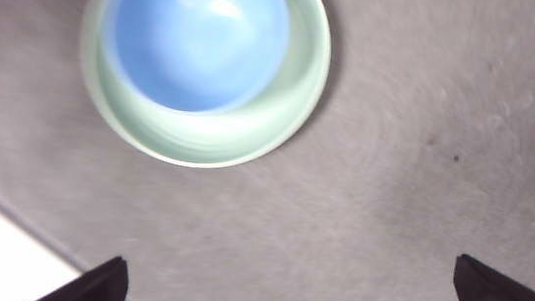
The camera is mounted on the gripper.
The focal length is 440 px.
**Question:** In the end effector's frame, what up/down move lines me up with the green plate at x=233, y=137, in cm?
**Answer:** Down 4.3 cm.

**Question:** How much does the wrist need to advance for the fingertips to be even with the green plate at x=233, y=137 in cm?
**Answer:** About 25.3 cm.

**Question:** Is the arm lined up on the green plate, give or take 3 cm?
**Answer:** Nope.

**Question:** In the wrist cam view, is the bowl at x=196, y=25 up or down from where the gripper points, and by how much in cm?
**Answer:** Up 4.4 cm.

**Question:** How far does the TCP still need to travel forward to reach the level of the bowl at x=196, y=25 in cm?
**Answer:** About 29.8 cm.

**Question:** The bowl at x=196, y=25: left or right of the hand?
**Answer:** Left.

